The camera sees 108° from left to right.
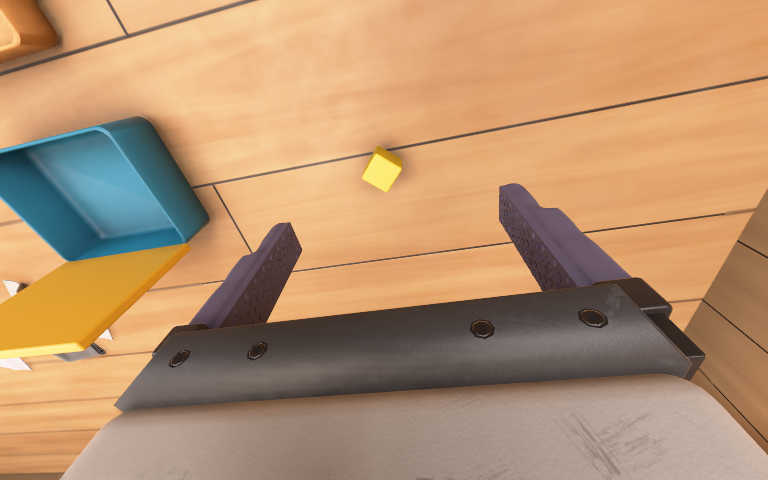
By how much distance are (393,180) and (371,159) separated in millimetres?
25

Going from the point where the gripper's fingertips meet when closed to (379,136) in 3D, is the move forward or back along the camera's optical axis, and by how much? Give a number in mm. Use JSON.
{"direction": "forward", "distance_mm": 91}

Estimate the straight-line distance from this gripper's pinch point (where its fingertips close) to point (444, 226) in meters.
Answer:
0.15

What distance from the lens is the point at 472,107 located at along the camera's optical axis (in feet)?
0.75

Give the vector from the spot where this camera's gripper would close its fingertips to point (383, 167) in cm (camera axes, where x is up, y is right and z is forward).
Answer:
(4.9, -0.5, 8.0)

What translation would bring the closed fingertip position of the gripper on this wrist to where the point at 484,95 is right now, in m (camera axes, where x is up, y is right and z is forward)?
(0.104, 0.075, 0.070)

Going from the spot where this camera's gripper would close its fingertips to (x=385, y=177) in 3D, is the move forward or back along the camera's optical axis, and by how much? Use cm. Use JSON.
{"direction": "forward", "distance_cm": 8.4}

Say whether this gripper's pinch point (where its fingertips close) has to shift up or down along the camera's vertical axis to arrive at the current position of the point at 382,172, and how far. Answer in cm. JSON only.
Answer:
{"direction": "up", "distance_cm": 4.6}

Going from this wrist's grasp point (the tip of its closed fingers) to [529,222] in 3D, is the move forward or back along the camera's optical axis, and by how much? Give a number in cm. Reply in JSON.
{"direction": "back", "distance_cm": 4.5}

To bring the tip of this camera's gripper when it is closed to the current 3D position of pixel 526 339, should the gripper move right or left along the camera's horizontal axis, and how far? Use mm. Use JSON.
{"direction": "right", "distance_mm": 23}

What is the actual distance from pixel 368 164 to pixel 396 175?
2.6 centimetres

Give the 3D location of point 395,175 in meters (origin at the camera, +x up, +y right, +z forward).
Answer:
(0.054, 0.010, 0.235)

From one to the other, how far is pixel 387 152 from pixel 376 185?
0.102ft

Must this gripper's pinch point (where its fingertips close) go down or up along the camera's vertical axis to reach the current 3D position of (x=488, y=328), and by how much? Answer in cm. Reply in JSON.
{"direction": "down", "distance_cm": 2.8}

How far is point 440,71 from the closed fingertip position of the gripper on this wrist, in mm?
139

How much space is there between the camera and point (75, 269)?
261 millimetres

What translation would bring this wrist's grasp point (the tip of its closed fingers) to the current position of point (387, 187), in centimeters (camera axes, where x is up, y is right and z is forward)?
(3.5, -0.1, 8.9)

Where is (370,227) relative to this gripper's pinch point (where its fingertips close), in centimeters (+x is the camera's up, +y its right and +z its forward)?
(0.3, -1.9, 14.3)

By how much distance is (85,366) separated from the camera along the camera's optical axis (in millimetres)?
475

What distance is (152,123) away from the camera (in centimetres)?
24.6
